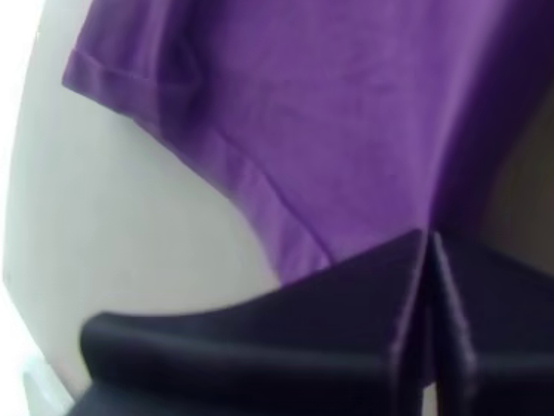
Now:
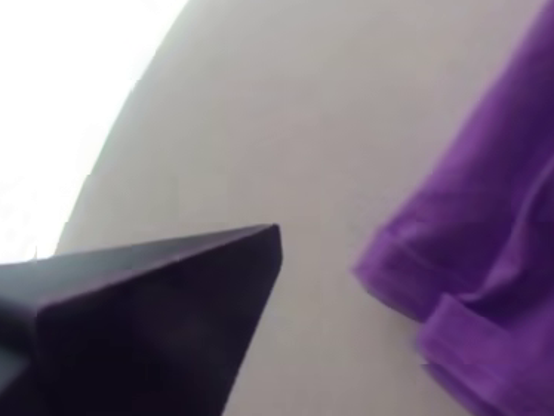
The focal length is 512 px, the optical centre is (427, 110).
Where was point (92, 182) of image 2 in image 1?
[16, 174]
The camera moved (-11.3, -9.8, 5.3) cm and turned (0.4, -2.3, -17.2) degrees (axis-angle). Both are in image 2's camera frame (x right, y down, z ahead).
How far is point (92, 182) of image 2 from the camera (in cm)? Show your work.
Same point in image 1: (16, 174)
Lens distortion: too large to triangulate
Depth ~ 29.8 cm
